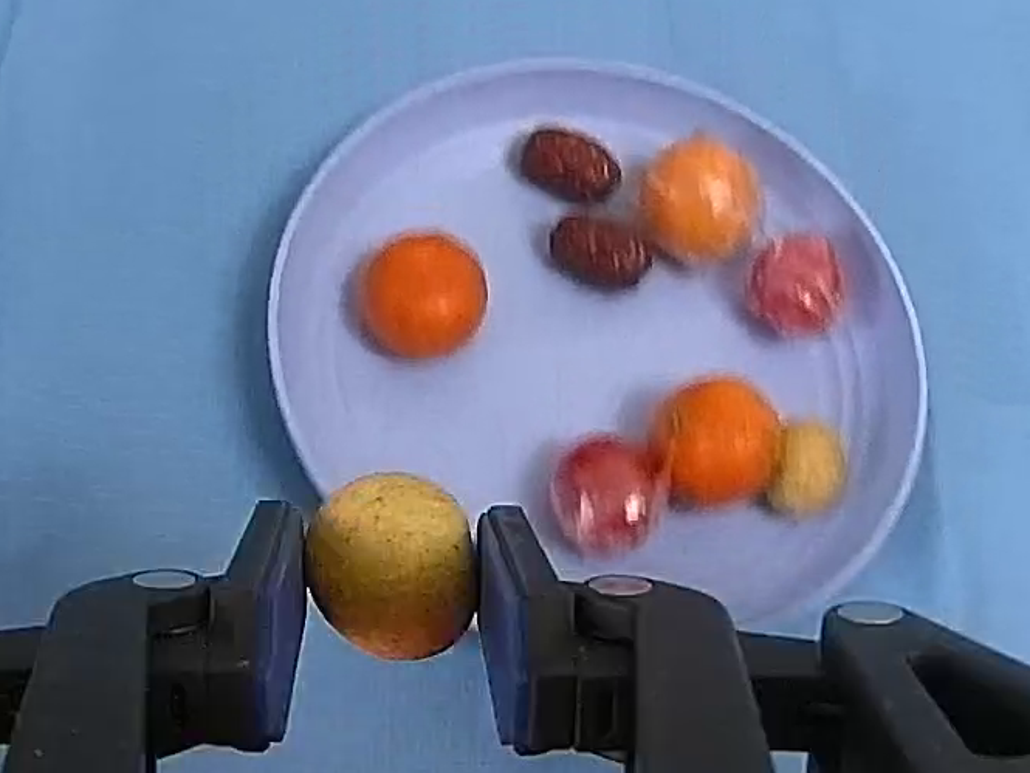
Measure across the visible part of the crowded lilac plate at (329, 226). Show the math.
Real size ≈ 19.9 cm
Edges: (289, 218), (928, 422)
Size in pixels = √((928 − 289)² + (422 − 218)²) = 671 px
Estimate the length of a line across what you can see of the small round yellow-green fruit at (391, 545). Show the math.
Real size ≈ 2.3 cm
Edges: (391, 473), (391, 660)
Size in pixels = 660 − 473 = 187 px
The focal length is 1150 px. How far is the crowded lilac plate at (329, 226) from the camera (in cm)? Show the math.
Distance = focal length × real size ÷ size in pixels = 1150 × 19.9 ÷ 671 = 34.1 cm
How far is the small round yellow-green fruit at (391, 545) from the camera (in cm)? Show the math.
Distance = focal length × real size ÷ size in pixels = 1150 × 2.3 ÷ 187 = 14.1 cm
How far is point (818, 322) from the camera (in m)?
0.336
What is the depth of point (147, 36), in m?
0.398
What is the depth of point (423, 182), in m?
0.363
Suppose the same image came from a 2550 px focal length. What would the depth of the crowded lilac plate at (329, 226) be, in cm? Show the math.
Distance = focal length × real size ÷ size in pixels = 2550 × 19.9 ÷ 671 = 75.6 cm
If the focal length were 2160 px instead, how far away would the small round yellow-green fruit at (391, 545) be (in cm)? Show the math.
Distance = focal length × real size ÷ size in pixels = 2160 × 2.3 ÷ 187 = 26.6 cm
